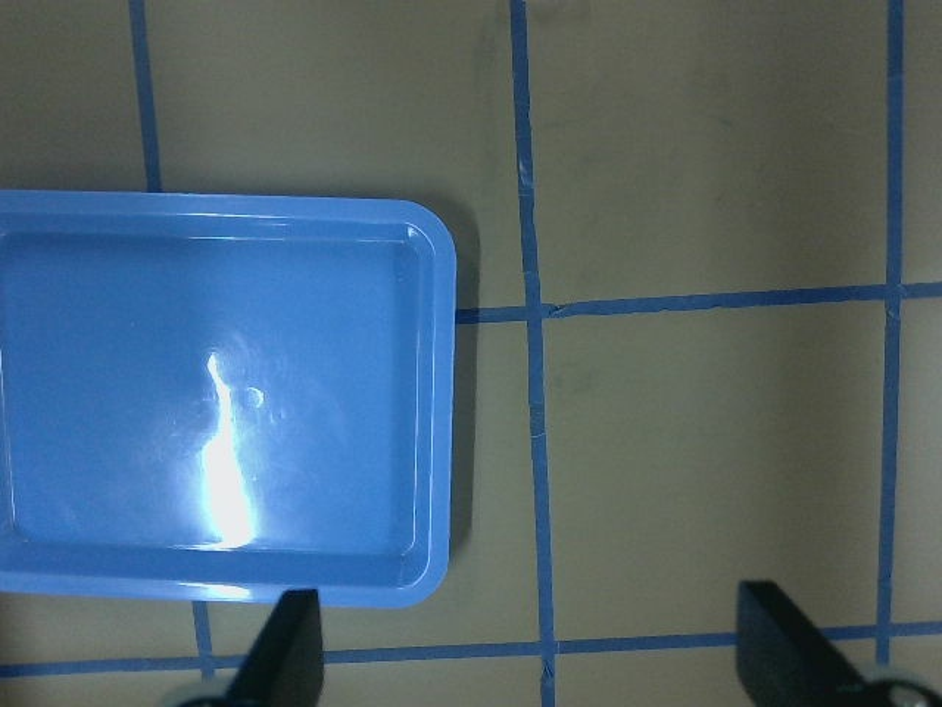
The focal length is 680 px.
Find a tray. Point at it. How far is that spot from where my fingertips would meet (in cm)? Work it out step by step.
Where the fingertips would meet: at (524, 600), depth ≈ 16.0 cm
Tray: at (227, 371), depth ≈ 46.6 cm
Ahead = object depth - fingertip depth = 46.6 - 16.0 = 30.6 cm
Right of the fingertips ≈ -17.9 cm
Down from the fingertips ≈ -4.5 cm
Straight-line distance = √(ahead² + right² + down²) = √(30.6² + (-17.9)² + (-4.5)²) = 35.7 cm
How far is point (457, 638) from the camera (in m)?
0.489
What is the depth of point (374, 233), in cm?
43.9
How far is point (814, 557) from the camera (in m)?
0.476
